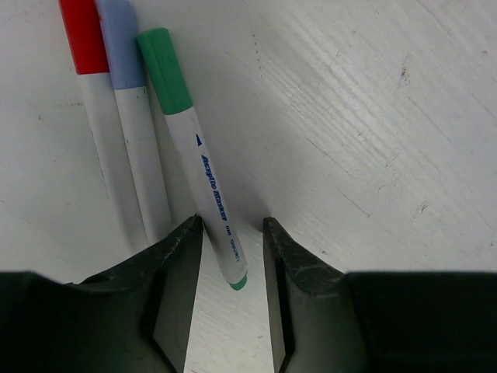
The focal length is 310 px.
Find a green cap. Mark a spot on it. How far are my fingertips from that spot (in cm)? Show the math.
Where the fingertips would meet: pixel (231, 223), depth ~ 14.9 cm
Green cap: pixel (154, 42), depth ~ 10.9 cm
Forward = object depth - fingertip depth = 10.9 - 14.9 = -4.0 cm
Right of the fingertips ~ -2.7 cm
Down from the fingertips ~ -7.0 cm
Straight-line distance = sqrt(forward**2 + right**2 + down**2) = sqrt((-4.0)**2 + (-2.7)**2 + (-7.0)**2) = 8.5 cm
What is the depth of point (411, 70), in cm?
12.1
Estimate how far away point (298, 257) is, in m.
0.092
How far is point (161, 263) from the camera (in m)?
0.087
